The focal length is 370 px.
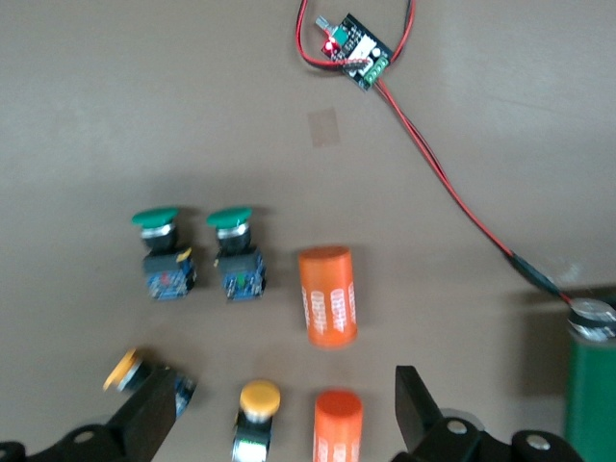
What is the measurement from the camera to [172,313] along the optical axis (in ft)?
1.207

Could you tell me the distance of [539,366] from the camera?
1.184 feet

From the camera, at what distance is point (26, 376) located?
392mm

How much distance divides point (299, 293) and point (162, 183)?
161mm

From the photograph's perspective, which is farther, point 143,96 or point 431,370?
point 431,370

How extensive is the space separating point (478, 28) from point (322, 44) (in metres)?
0.123

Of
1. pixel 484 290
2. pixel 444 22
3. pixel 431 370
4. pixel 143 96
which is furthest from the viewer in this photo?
pixel 431 370

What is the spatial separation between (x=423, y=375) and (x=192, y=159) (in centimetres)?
30.3

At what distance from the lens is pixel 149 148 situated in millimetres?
327

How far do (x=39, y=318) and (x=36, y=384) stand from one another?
0.080 meters

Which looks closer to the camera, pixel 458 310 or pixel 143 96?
pixel 143 96

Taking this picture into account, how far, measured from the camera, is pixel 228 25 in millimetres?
298

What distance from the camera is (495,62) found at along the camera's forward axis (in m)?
0.296

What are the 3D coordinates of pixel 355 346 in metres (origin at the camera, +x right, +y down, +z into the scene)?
(0.044, 0.110, 0.368)

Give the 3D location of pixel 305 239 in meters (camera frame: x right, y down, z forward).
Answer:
(-0.005, 0.004, 0.343)

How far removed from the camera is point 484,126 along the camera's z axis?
0.309 m

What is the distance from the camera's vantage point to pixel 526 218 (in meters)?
0.326
